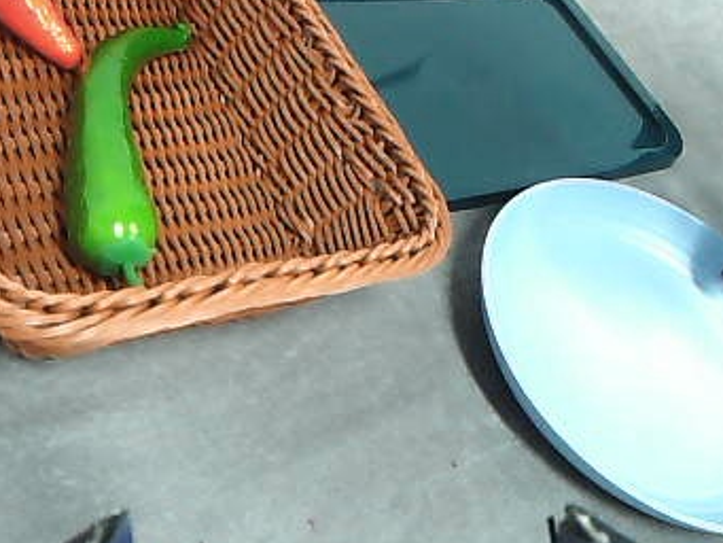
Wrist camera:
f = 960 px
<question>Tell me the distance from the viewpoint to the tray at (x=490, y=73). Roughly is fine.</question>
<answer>575mm</answer>
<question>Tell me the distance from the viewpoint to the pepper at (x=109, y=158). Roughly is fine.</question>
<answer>368mm</answer>
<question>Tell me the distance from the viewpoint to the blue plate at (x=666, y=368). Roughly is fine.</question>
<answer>477mm</answer>
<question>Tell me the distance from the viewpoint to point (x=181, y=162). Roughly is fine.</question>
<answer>422mm</answer>
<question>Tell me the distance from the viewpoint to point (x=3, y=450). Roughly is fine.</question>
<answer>323mm</answer>
